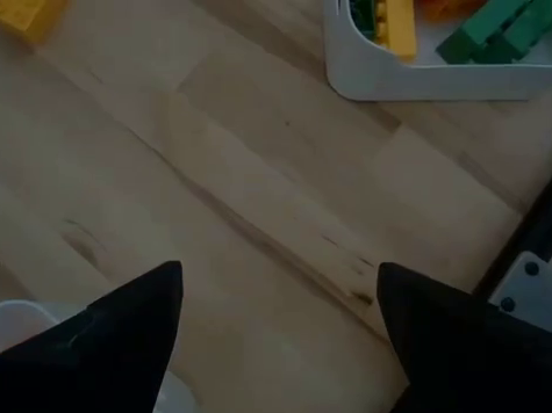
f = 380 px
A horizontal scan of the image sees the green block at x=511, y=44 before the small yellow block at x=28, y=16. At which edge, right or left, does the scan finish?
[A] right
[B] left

[B] left

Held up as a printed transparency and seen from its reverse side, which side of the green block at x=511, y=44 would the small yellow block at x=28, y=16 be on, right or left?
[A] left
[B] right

[B] right

